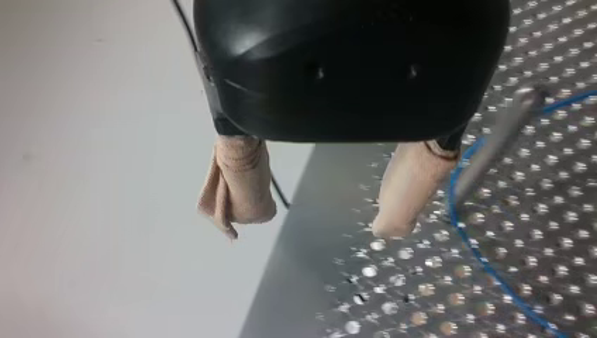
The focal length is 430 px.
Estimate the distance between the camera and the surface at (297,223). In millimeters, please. Looks like 321 mm.
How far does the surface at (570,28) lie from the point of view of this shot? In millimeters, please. 359 mm, roughly.
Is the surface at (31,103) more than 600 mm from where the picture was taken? No.
